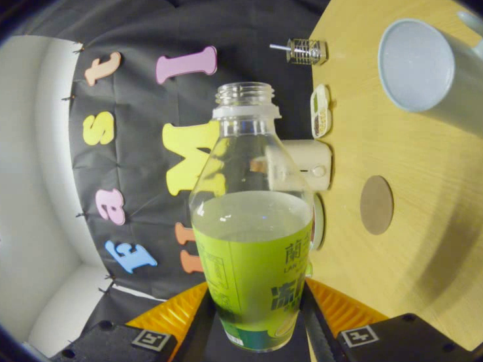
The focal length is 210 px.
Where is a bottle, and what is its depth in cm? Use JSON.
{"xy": [250, 199], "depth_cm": 8.0}
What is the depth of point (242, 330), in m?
0.103
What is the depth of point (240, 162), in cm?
8.4
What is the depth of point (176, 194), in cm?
86.4
